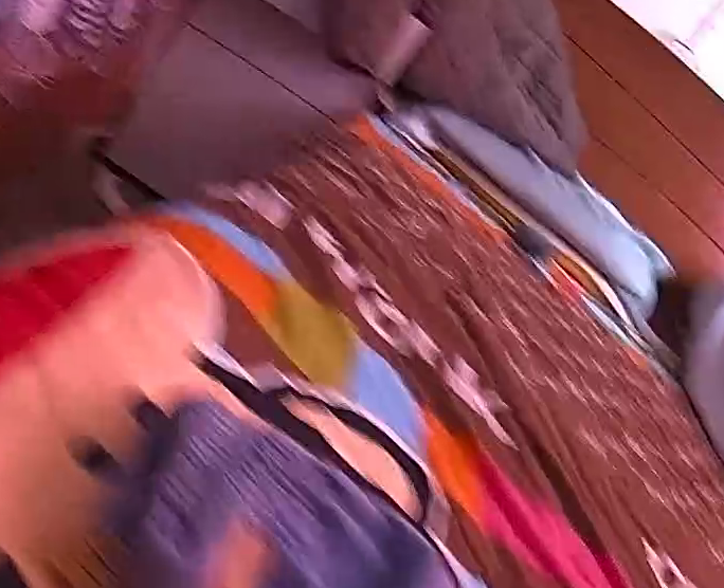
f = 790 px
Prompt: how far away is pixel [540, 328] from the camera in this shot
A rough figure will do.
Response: Approximately 0.98 m

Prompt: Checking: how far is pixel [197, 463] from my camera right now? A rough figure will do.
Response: Approximately 0.24 m

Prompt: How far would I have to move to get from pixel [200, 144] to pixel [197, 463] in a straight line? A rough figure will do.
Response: Approximately 1.37 m

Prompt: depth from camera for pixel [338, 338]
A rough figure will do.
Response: Approximately 0.49 m

